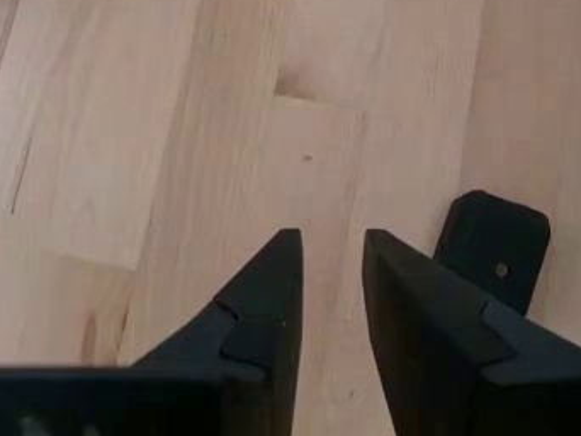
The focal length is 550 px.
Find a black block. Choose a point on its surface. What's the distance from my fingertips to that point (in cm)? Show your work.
Where the fingertips would meet: at (335, 263), depth ≈ 10.9 cm
Black block: at (498, 251), depth ≈ 23.4 cm
Ahead = object depth - fingertip depth = 23.4 - 10.9 = 12.5 cm
Right of the fingertips ≈ 8.2 cm
Down from the fingertips ≈ 1.6 cm
Total distance = sqrt(ahead^2 + right^2 + down^2) = sqrt(12.5^2 + 8.2^2 + 1.6^2) = 15.0 cm
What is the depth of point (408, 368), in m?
0.082
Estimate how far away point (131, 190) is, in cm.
26.6
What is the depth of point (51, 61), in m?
0.279
